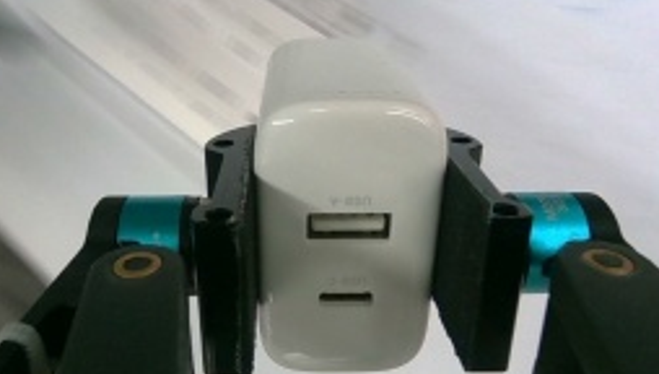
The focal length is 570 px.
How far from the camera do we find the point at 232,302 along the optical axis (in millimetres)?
84

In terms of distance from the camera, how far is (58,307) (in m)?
0.073

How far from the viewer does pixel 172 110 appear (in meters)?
0.310

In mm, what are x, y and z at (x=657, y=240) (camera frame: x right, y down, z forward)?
(154, 25, 280)

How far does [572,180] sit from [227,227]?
25.1cm

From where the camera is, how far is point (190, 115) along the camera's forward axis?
30.7 centimetres

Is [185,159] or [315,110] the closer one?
[315,110]

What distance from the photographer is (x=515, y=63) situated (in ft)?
1.001

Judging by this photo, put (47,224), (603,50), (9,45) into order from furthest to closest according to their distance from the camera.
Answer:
(9,45), (47,224), (603,50)

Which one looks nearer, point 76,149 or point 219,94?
point 219,94

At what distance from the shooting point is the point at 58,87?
0.363m

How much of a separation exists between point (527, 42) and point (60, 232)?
0.298m

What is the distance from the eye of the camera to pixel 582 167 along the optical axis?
0.955 ft

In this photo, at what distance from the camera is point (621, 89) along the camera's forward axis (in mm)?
293

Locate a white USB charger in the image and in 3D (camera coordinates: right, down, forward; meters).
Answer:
[338, 240], at (0.001, 0.009, 0.099)

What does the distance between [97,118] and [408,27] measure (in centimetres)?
20.2

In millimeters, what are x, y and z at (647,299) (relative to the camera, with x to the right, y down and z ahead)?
(37, 13, 70)

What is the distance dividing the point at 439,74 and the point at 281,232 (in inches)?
9.25
